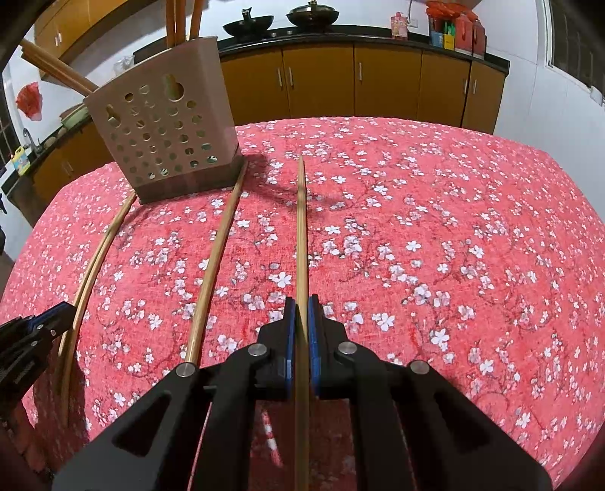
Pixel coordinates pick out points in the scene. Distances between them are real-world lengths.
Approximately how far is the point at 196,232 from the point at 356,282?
0.131m

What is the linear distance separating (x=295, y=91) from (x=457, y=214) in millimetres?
1243

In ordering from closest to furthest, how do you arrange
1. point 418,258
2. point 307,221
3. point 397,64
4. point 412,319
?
point 412,319 → point 418,258 → point 307,221 → point 397,64

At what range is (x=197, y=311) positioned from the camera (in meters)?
0.131

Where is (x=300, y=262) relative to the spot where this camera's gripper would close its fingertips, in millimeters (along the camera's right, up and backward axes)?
(-2, 26, -21)

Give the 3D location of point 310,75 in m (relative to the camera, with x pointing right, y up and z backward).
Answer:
(0.046, 0.915, -1.014)

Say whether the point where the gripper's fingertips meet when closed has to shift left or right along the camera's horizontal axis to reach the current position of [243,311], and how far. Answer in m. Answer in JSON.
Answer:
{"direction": "left", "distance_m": 0.036}

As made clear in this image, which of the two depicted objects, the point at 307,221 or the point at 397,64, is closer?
the point at 307,221

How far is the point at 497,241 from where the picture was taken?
145 mm

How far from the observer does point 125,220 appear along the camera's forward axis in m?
0.206

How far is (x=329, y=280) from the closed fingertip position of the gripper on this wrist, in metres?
0.025

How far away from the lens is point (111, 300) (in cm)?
14.2

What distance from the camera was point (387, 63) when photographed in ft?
3.076

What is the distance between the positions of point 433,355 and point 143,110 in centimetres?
27.4

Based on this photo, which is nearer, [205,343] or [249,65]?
[205,343]

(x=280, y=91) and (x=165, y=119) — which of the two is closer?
(x=165, y=119)

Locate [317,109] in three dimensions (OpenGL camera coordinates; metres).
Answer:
(0.086, 0.783, -1.180)

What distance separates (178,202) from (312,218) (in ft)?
0.455

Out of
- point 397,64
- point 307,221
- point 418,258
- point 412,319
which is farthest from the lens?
point 397,64

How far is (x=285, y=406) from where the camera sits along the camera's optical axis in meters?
0.097

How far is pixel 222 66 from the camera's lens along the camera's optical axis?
36.37 inches

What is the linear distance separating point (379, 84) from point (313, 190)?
1.289 meters

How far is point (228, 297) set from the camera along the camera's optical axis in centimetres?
13.9

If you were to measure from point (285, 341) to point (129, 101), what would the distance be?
0.216 m

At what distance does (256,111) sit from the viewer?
1163mm

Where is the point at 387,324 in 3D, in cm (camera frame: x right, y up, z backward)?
(4.8, -4.4, -12.0)

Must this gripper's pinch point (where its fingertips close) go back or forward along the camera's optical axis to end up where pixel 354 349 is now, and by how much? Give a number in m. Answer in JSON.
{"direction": "back", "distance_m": 0.052}
